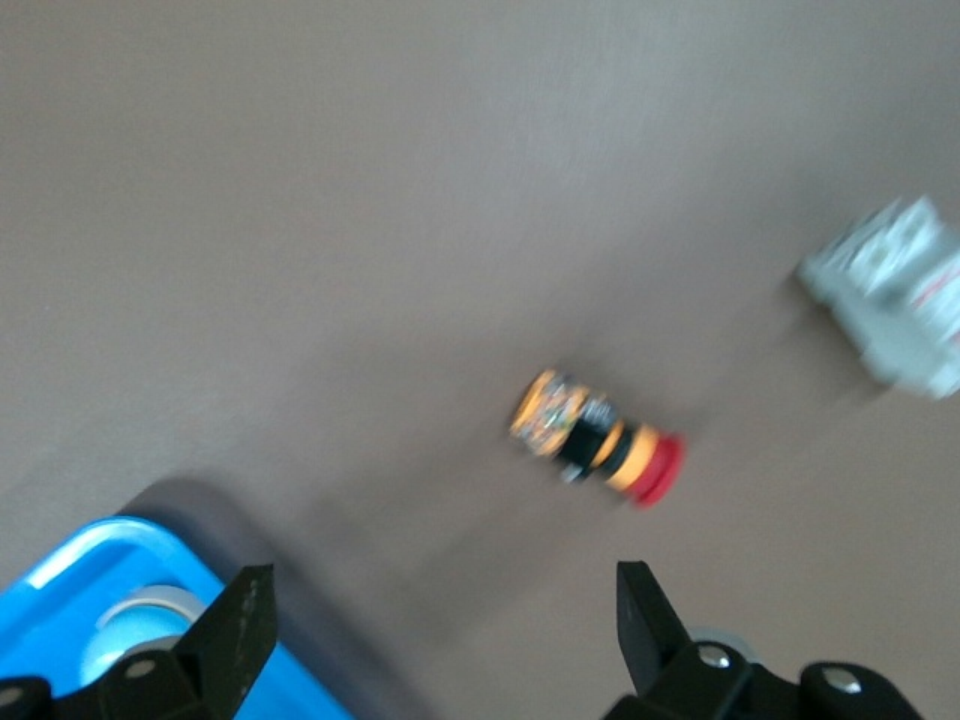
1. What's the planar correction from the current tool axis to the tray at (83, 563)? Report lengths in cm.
The gripper should go 18.4cm to the left and 5.2cm down.
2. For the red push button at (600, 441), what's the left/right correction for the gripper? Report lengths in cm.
From here, 6.6cm to the right.
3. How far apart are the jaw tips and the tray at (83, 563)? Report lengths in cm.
22.2cm from the fingertips.
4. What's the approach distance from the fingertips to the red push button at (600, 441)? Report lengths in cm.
Around 10.5cm forward.
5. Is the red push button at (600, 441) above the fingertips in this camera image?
Yes.
